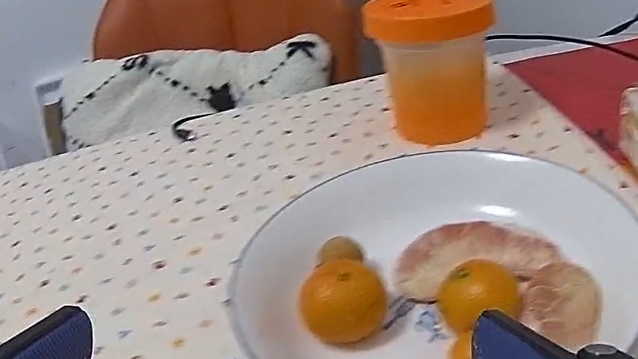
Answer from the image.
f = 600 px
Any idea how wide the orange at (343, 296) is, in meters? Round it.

About 0.04 m, judging by the image.

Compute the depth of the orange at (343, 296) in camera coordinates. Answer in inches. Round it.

11 in from the camera.

